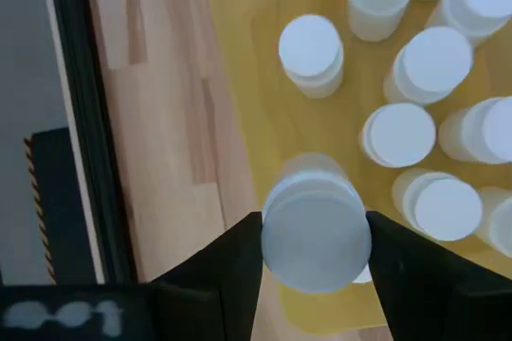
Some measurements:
1. What distance is the round cap at 309,41 from the camera at in centimeters? Tell me briefly.
From the viewpoint of this photo, the round cap at 309,41 is 17.8 centimeters away.
2. For a 2 centimeters opening, is the round cap at 309,41 narrow enough?
No.
